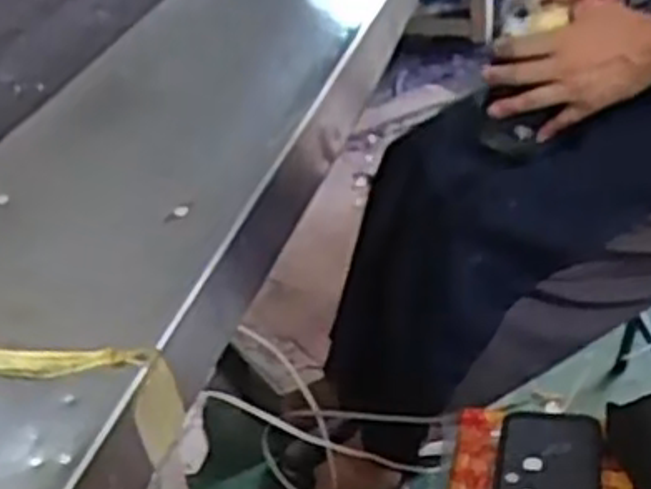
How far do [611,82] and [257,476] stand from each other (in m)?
0.770

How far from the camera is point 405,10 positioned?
1106 mm

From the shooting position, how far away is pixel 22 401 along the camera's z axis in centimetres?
52.4

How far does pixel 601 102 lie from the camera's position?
100.3 centimetres

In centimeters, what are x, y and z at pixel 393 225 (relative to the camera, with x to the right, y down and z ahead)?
(7.2, -2.0, 106.4)

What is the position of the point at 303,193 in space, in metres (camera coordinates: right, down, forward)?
(-0.016, -0.040, 0.819)

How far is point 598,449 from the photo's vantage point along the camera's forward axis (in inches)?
30.24

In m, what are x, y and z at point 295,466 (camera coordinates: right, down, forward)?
(-0.038, 0.289, 1.314)

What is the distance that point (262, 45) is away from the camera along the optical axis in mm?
927

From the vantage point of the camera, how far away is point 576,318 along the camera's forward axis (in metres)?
1.092

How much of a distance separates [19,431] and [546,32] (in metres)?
0.673

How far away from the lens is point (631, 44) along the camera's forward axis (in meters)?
0.956

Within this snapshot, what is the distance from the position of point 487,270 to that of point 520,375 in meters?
0.173

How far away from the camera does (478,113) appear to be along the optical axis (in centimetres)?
107.8

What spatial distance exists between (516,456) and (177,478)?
0.297 m

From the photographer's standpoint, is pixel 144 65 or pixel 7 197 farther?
pixel 144 65

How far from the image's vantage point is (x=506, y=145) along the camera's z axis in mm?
1072

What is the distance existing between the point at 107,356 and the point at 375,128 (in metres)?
1.725

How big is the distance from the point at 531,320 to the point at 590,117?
22.4 centimetres
